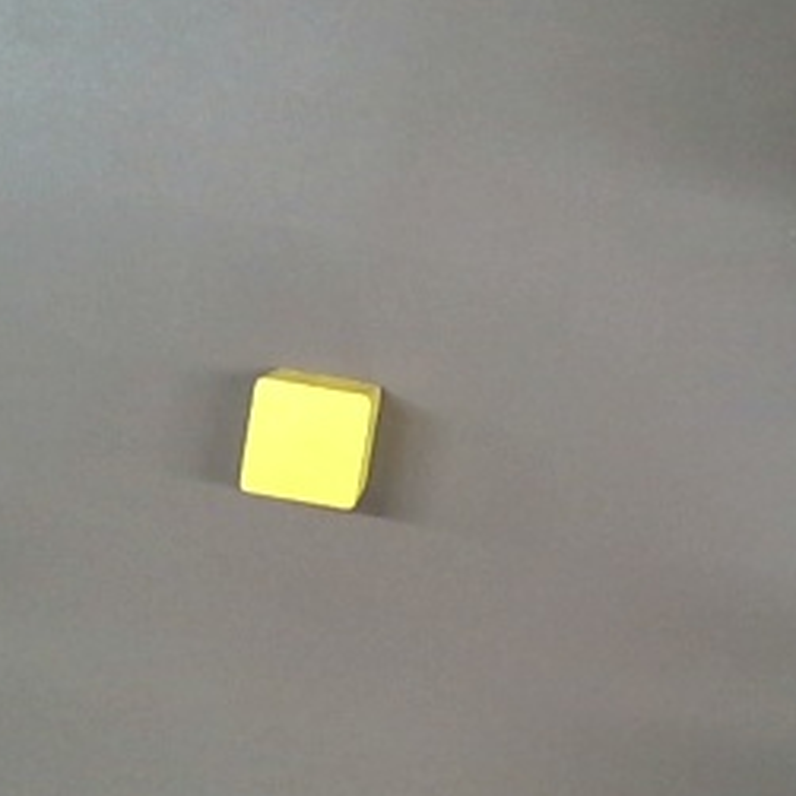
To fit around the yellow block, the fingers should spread 5.3 centimeters.
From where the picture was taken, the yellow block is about 51.3 centimeters away.
